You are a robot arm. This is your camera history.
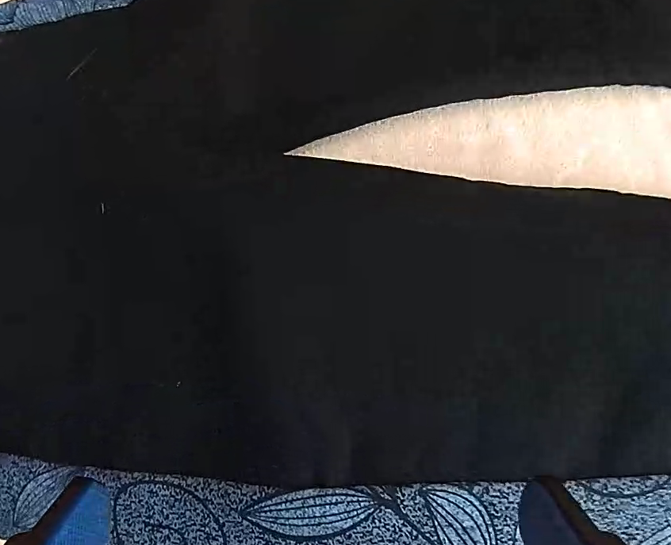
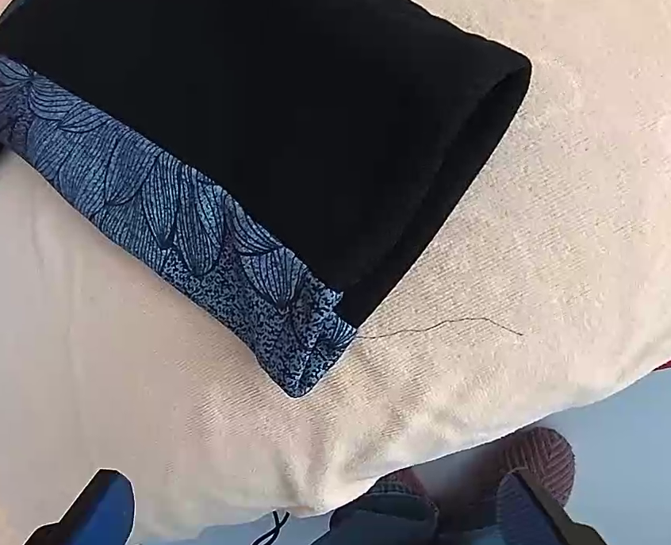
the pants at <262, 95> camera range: 17 centimeters
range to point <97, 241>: 22 centimeters
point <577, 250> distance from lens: 17 centimeters
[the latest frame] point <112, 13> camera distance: 20 centimeters
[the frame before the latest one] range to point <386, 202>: 18 centimeters
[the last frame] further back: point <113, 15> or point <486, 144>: Point <113, 15>
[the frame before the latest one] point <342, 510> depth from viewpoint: 16 centimeters
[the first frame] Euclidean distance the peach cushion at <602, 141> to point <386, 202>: 11 centimeters
